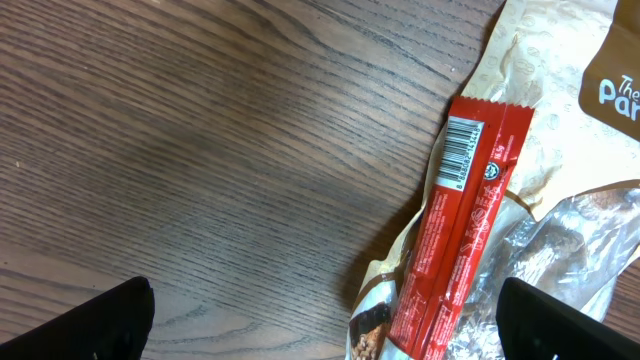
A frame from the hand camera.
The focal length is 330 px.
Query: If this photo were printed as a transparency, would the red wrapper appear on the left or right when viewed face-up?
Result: Right.
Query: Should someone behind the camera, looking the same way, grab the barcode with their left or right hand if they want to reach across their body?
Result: Left.
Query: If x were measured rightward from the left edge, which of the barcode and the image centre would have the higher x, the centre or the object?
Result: The object.
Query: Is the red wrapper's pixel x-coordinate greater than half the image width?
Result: Yes.
